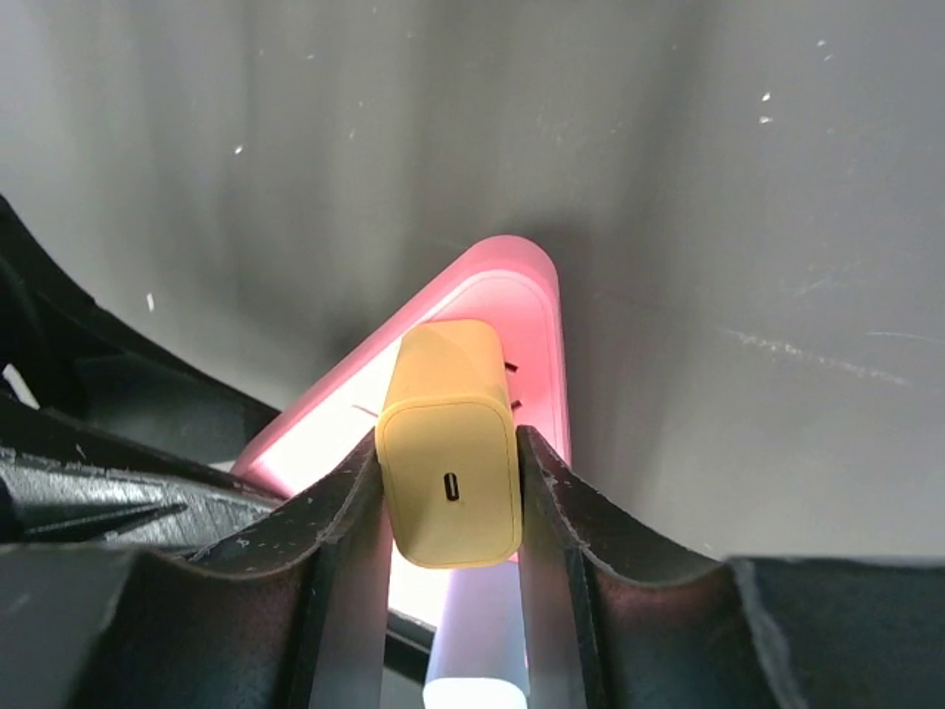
- the yellow plug @ [445, 435] aperture needed (millimetres): 28
- the yellow plug @ [445, 435] range from camera (millimetres): 118
- the yellow plug @ [445, 435] length (millimetres): 58
